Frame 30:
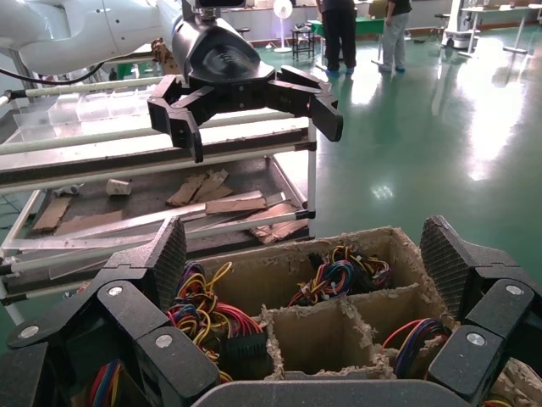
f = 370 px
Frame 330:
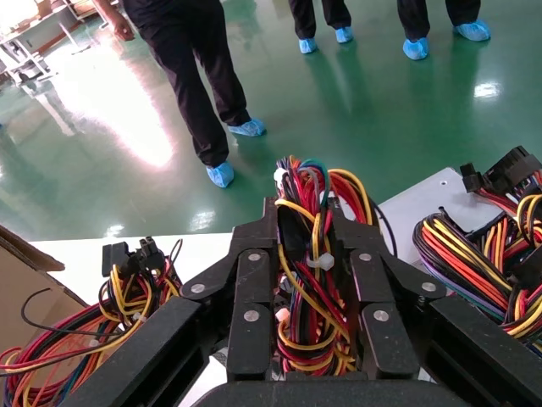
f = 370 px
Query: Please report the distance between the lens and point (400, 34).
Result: 2.3 m.
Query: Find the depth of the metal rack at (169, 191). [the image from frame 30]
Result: Somewhere near 1.6 m.
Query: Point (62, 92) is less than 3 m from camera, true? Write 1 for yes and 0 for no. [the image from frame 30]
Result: 1
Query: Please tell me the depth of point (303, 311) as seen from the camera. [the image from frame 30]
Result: 0.4 m.
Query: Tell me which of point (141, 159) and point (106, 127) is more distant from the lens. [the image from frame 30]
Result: Point (106, 127) is more distant.
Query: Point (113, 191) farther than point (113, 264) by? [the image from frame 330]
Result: 2.0 m.
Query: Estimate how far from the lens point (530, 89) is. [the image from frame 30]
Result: Looks like 4.1 m.
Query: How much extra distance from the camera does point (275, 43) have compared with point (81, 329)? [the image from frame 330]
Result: 2.8 m, approximately.
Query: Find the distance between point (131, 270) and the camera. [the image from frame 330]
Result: Estimated at 0.2 m.
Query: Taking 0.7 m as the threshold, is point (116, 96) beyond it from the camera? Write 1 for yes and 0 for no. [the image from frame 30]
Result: 1
